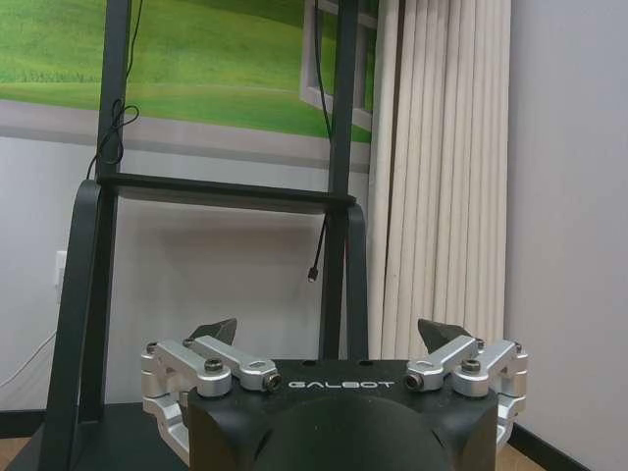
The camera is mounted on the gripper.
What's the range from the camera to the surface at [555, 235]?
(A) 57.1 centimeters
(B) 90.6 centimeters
(B)

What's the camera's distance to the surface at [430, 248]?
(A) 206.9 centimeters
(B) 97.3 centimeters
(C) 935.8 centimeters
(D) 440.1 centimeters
(B)

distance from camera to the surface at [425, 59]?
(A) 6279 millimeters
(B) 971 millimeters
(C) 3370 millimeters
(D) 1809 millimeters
(B)

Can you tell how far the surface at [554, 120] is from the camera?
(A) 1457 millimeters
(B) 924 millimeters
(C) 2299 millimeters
(B)

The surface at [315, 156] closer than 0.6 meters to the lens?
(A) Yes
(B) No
(B)

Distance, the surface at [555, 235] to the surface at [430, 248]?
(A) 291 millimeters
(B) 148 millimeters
(A)

